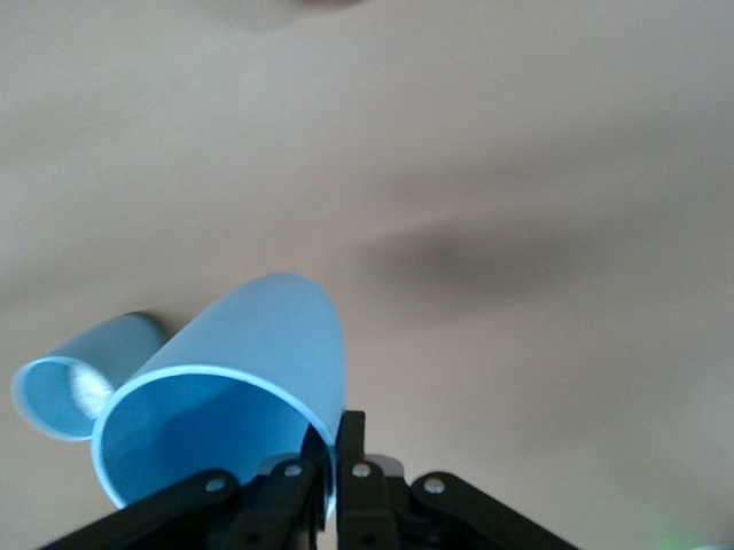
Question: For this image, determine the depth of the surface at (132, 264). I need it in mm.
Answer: Around 416 mm

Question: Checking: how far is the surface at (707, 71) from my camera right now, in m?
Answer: Around 0.339 m

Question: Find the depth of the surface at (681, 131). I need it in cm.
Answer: Around 35.5 cm

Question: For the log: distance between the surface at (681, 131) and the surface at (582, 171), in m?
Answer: Around 0.081 m

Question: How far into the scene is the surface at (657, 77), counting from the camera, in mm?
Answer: Around 342 mm

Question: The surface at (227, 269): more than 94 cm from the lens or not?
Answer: No

